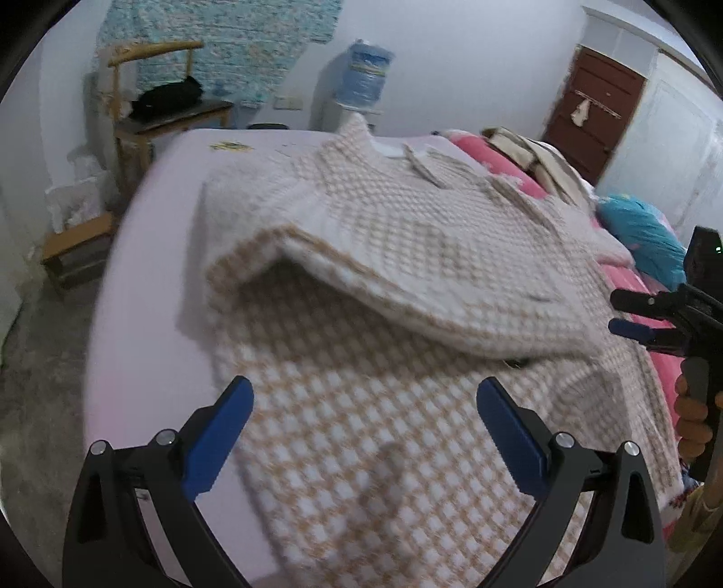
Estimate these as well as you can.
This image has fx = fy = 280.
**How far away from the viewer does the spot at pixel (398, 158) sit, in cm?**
38.6 cm.

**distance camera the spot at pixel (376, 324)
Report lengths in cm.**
17.6 cm.

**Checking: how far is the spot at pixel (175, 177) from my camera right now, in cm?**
23.8 cm.

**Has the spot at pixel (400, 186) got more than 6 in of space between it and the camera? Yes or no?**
Yes.

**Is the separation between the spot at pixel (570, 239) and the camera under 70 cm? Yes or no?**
Yes.

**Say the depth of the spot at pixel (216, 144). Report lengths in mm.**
308 mm.

